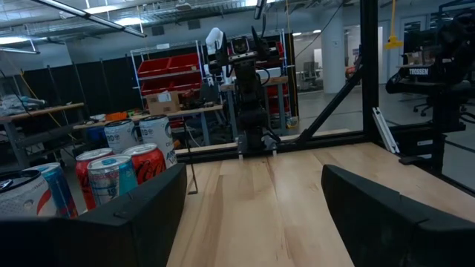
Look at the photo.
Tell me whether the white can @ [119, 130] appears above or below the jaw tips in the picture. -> above
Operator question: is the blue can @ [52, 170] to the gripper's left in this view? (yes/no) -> yes
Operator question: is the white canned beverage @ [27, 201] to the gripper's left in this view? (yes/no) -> yes
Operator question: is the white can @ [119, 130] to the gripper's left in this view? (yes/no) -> yes
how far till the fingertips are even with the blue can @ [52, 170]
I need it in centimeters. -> 16.7 centimeters
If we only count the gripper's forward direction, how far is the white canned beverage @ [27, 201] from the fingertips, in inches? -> 2.9 inches
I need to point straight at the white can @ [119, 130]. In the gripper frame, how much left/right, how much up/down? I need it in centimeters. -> left by 24.2 centimeters, then down by 9.2 centimeters
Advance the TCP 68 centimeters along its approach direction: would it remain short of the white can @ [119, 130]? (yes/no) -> no
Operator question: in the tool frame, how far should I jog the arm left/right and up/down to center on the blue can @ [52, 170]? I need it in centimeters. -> left by 24.5 centimeters, then down by 8.7 centimeters
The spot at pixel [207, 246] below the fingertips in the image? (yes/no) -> yes
